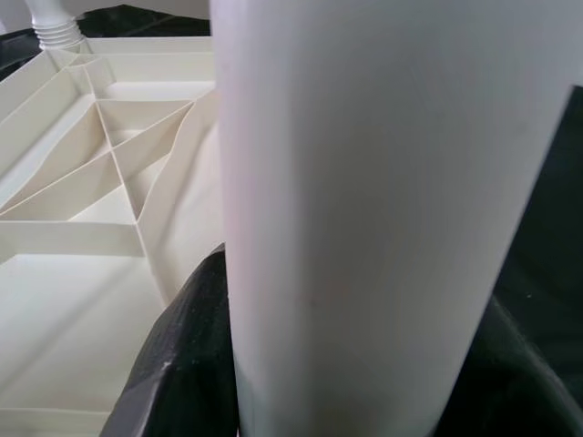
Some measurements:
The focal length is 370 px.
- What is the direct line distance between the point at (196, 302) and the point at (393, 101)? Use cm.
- It comes to 4.5 centimetres.
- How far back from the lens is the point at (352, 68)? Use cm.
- It's about 4.4 centimetres away.
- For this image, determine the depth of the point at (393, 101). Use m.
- The point at (393, 101) sits about 0.045 metres away.
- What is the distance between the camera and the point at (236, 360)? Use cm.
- 5.9 centimetres.
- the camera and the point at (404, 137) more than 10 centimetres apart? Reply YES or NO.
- NO
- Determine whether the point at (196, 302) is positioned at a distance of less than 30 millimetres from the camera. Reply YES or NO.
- NO
